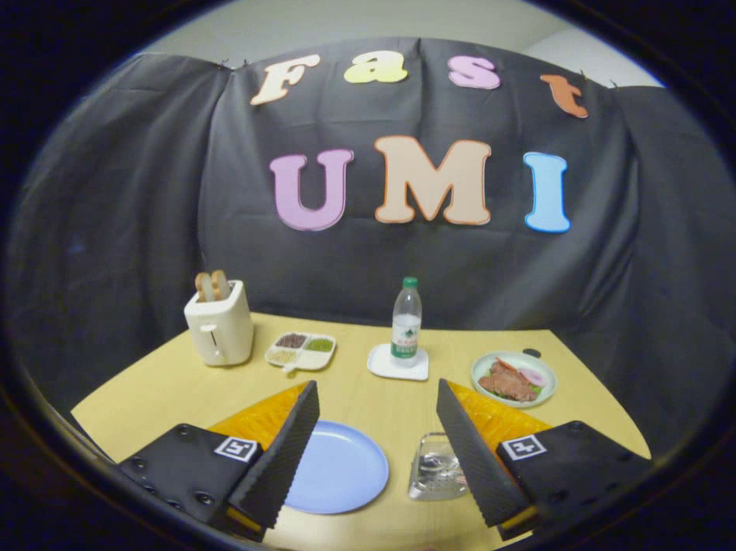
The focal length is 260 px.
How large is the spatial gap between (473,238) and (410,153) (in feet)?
0.998

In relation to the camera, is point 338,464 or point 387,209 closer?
point 338,464

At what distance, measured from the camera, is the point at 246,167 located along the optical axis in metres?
0.702

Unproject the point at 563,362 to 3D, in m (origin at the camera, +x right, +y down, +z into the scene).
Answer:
(0.473, 0.240, 0.449)

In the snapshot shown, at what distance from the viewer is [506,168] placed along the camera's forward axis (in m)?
0.544

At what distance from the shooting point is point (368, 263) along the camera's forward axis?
0.712 m

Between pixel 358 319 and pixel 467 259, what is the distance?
1.256 feet

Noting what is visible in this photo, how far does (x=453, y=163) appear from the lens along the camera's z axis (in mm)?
574

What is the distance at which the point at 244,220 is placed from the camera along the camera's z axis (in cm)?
76.1

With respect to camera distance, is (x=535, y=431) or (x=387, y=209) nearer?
(x=535, y=431)

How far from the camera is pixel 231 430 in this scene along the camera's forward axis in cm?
7.6

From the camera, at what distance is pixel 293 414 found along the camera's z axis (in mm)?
97

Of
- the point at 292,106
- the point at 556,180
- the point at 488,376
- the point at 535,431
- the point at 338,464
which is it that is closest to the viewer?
the point at 535,431

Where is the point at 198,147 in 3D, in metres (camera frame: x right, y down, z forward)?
(-0.674, -0.582, 0.709)

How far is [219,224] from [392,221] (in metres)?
0.613

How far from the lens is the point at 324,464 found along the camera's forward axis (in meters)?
0.260

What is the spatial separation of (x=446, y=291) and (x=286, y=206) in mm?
543
